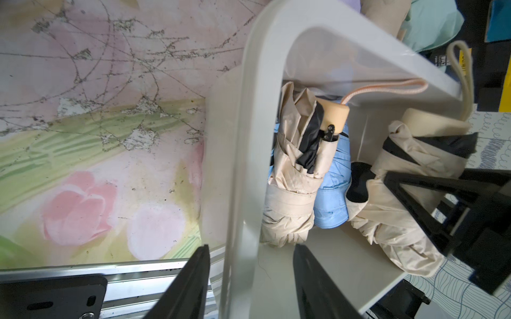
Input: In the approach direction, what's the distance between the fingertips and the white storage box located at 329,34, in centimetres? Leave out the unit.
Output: 3.0
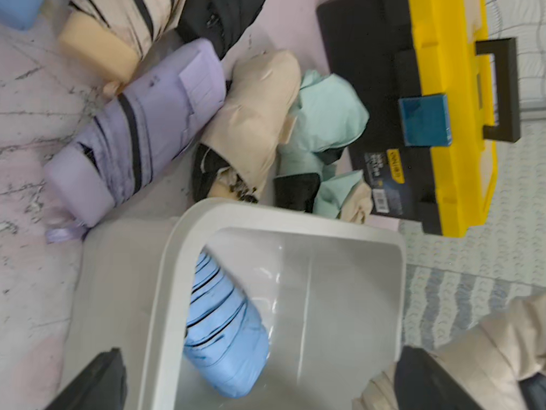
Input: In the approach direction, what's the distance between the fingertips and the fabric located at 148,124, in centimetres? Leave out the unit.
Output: 18.8
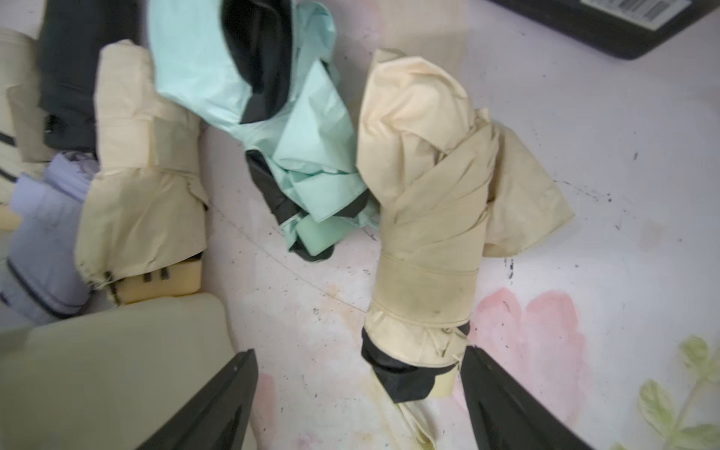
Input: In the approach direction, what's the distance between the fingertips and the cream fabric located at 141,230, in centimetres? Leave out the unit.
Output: 7.9
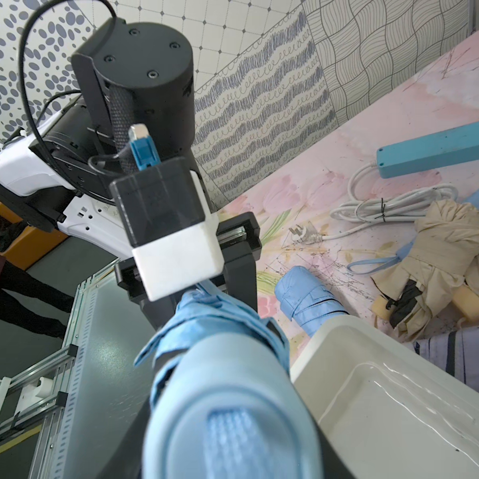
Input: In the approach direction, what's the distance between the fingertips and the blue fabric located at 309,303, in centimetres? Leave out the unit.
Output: 27.3
